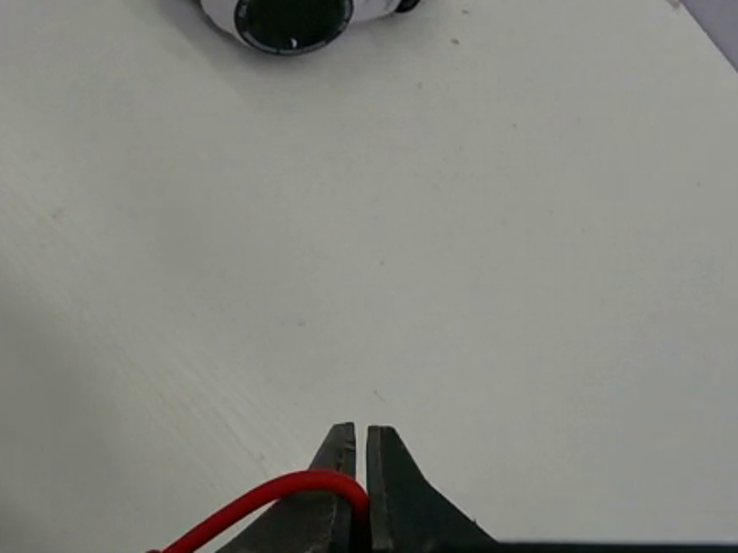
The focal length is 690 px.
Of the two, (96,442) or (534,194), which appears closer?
(96,442)

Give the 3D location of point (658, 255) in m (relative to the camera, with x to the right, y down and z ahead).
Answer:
(0.212, -0.015, 0.503)

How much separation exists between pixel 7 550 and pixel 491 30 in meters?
0.440

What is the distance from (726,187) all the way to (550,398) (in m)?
0.245

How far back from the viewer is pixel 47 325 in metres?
0.348

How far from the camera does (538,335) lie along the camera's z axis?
0.450 m

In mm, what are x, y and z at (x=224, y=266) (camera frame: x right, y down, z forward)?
(-82, -6, 388)

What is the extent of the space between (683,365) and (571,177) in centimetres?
15.7

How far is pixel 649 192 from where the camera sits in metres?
0.515

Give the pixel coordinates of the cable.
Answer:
(250,506)

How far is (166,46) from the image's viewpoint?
0.409m

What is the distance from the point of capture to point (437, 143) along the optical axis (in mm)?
458

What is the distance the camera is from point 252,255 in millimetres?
396

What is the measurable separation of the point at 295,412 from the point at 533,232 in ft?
0.671

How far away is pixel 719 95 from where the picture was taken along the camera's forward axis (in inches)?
22.31

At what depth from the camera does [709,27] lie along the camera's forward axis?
22.65 inches

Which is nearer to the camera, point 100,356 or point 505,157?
point 100,356

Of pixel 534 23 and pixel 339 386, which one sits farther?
pixel 534 23
